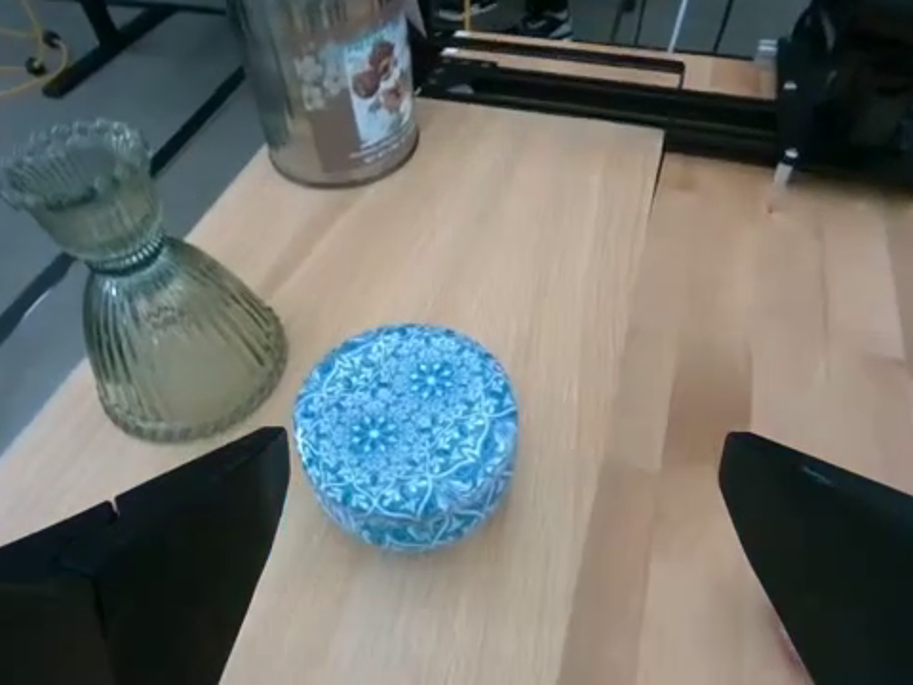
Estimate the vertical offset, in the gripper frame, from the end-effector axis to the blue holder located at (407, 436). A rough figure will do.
It's 2 cm down in the gripper's frame.
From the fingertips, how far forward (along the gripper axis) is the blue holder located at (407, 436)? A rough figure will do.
5 cm more.
